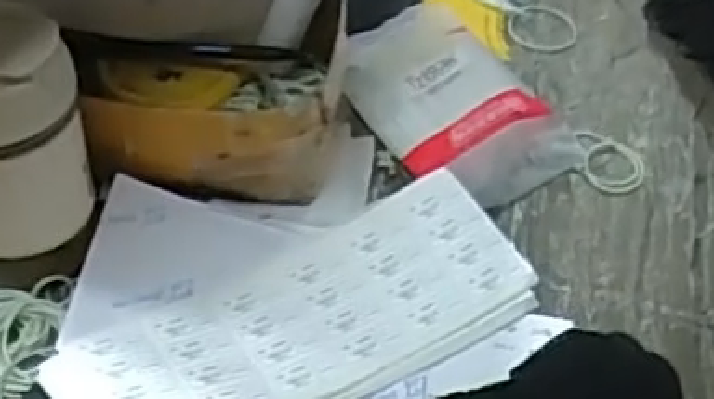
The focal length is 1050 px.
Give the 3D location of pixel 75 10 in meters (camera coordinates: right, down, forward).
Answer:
(-0.161, -0.108, 0.593)

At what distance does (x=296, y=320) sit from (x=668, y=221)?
0.243 metres

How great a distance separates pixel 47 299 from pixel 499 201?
276mm

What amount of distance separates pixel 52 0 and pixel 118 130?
81 mm

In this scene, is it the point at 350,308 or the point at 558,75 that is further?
the point at 558,75

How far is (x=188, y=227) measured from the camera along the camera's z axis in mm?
624

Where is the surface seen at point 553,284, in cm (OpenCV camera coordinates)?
(11.6, 5.1, 62.3)

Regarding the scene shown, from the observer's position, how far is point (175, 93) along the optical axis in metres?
0.633

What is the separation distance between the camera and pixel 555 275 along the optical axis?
2.057 feet

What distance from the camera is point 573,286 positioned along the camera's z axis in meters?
0.622

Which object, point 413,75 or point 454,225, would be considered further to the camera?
point 413,75

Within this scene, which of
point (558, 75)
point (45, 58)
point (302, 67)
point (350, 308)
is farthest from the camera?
point (558, 75)

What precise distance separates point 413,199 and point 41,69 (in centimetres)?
24.1

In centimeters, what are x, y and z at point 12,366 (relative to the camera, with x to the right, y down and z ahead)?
(-18.4, 8.9, 55.7)

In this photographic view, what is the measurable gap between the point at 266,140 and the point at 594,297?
212mm

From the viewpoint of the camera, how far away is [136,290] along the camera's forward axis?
1.928 ft

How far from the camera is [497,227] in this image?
63.0 cm

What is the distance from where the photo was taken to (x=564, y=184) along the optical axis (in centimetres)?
67.0

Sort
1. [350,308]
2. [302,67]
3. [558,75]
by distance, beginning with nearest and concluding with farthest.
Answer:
[350,308]
[302,67]
[558,75]

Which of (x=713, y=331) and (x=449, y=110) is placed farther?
(x=449, y=110)

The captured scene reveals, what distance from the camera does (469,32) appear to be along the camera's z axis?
74.9 cm

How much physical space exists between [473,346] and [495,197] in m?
0.109

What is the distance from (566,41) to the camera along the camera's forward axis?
765mm
